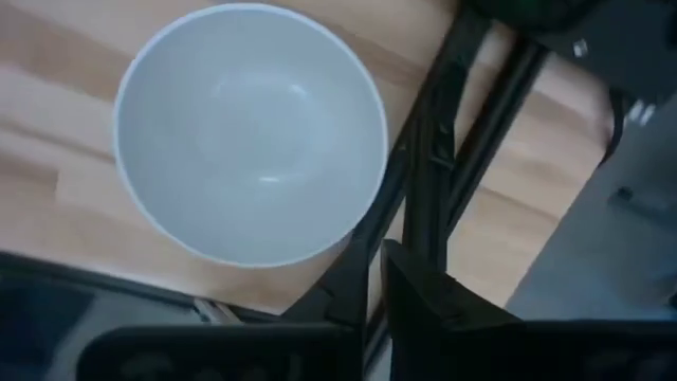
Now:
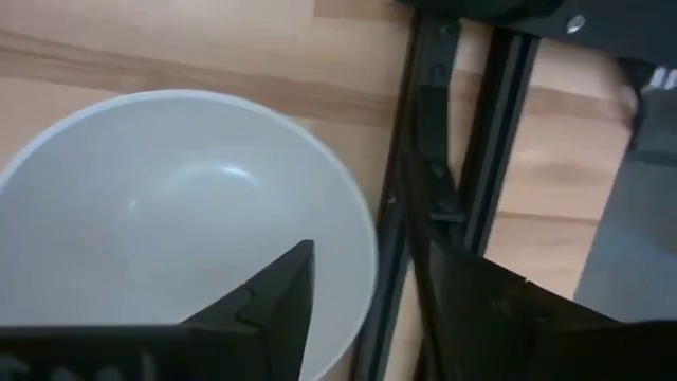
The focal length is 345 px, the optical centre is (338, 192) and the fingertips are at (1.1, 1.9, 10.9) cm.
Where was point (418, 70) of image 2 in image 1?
[450, 50]
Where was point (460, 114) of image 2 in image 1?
[473, 98]
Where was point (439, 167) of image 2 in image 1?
[445, 127]
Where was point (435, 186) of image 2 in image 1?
[439, 138]
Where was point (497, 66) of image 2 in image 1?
[512, 66]
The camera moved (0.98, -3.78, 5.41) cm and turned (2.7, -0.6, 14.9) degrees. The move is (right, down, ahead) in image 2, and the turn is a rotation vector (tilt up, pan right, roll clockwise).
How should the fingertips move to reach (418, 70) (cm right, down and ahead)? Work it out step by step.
Match in image 1: (450, 50)
Lens distortion: small
With the camera's turn undone = (450, 50) rotated by (-2.7, 0.6, -14.9) degrees = (414, 44)
Disparity in y = 44 − 70 = -26 px
Pixels from centre = 44 − 192 = -148 px
Depth = (focal length × move down − pixels from centre × move ahead) ÷ disparity = (345 × (-3.78) − (-148) × 5.41) ÷ (-26) = (-1304.1 − (-800.68)) ÷ (-26) = -503.42 ÷ (-26) = 19.4 cm
Right of the camera = (x − centre x) × depth ÷ focal length = (418 − 338) × 19.4 ÷ 345 = 4.5 cm
Down from the camera = (y − centre y) × depth ÷ focal length = (70 − 192) × 19.4 ÷ 345 = -6.9 cm
From the fingertips = (right, down, depth) − fingertips = (4.5, -6.9, 19.4) − (1.1, 1.9, 10.9) = (3.4, -8.8, 8.5) cm
Between the fingers? no
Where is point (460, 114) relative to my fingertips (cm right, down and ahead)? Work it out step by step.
Match in image 1: (473, 98)
Lens distortion: small
With the camera's turn undone = (473, 98) rotated by (-2.7, 0.6, -14.9) degrees = (449, 83)
Disparity in y = 83 − 114 = -31 px
Pixels from centre = 83 − 192 = -109 px
Depth = (focal length × move down − pixels from centre × move ahead) ÷ disparity = (345 × (-3.78) − (-109) × 5.41) ÷ (-31) = (-1304.1 − (-589.69)) ÷ (-31) = -714.41 ÷ (-31) = 23.0 cm
Right of the camera = (x − centre x) × depth ÷ focal length = (460 − 338) × 23.0 ÷ 345 = 8.1 cm
Down from the camera = (y − centre y) × depth ÷ focal length = (114 − 192) × 23.0 ÷ 345 = -5.2 cm
From the fingertips = (right, down, depth) − fingertips = (8.1, -5.2, 23.0) − (1.1, 1.9, 10.9) = (7.0, -7.1, 12.1) cm
Between the fingers? no
